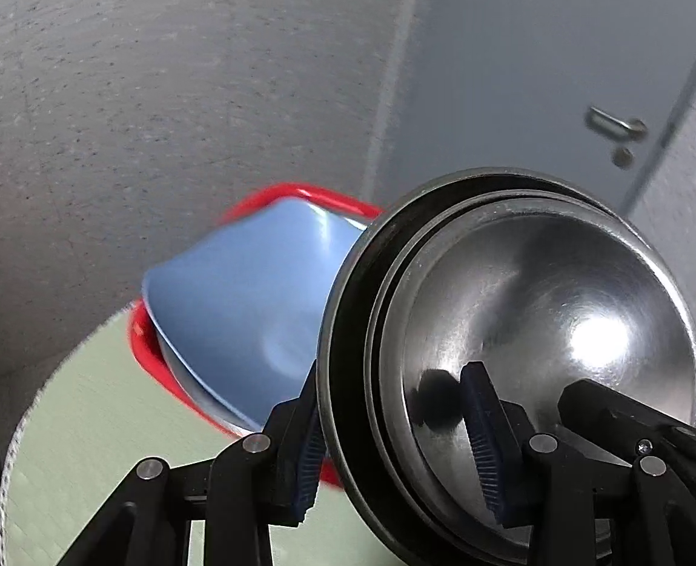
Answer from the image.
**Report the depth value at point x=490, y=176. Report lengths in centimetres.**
13.3 cm

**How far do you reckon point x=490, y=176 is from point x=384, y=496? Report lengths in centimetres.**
11.7 cm

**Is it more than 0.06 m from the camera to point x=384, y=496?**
yes

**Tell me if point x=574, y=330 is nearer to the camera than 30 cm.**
yes

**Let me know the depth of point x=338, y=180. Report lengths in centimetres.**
109.6 cm

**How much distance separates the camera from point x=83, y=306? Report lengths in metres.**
0.965 m

